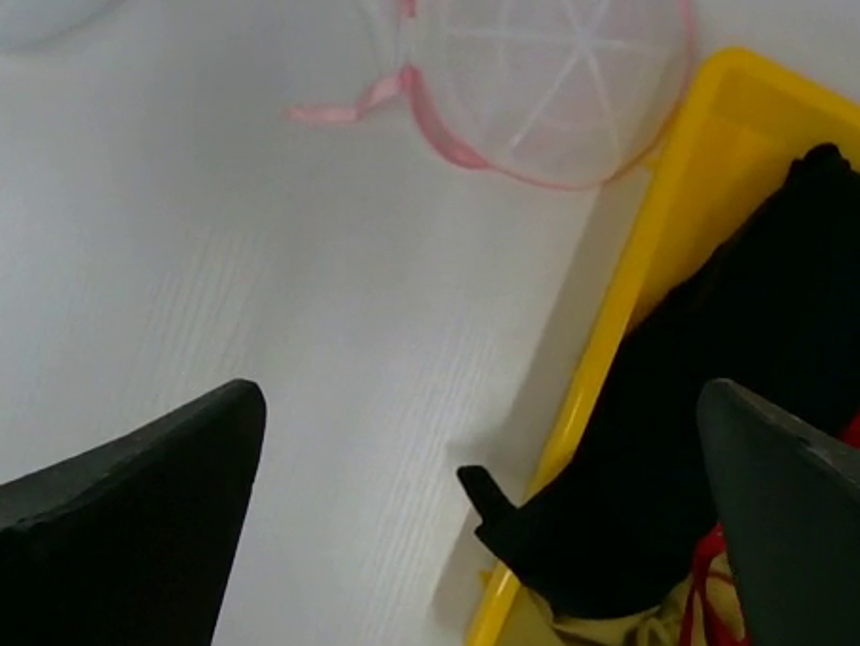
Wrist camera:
Q1. What distance is the bra near (783,342) from the robot's fingertips in centimeters?
A1. 28.8

